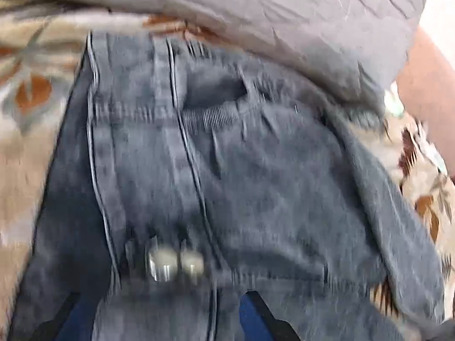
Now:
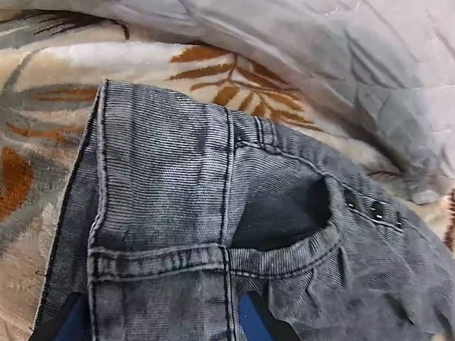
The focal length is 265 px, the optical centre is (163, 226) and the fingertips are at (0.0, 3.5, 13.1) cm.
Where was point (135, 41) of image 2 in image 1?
[117, 13]
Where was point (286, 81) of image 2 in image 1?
[225, 37]
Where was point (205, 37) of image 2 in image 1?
[163, 9]
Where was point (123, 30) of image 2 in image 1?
[107, 10]
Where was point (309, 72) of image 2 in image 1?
[235, 21]
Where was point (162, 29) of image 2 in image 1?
[134, 7]
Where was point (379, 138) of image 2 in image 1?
[304, 67]
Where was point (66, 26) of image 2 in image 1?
[66, 8]
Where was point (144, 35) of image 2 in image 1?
[123, 10]
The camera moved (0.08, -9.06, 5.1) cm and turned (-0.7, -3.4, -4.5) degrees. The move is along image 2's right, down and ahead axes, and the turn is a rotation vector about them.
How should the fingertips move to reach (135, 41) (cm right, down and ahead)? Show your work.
In image 1: (117, 13)
Lens distortion: too large to triangulate
Estimated depth ≈ 14.2 cm
Right of the camera ≈ -1.9 cm
Down from the camera ≈ -12.1 cm
Offset = (right, down, depth) − fingertips = (-1.9, -12.1, 14.2) − (0.0, 3.5, 13.1) = (-1.9, -15.6, 1.1) cm
Between the fingers? no
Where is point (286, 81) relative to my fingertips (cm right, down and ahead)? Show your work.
In image 1: (225, 37)
Lens distortion: too large to triangulate
Estimated depth ≈ 15.6 cm
Right of the camera ≈ 8.9 cm
Down from the camera ≈ -10.5 cm
Offset = (right, down, depth) − fingertips = (8.9, -10.5, 15.6) − (0.0, 3.5, 13.1) = (8.9, -14.0, 2.5) cm
Between the fingers? no
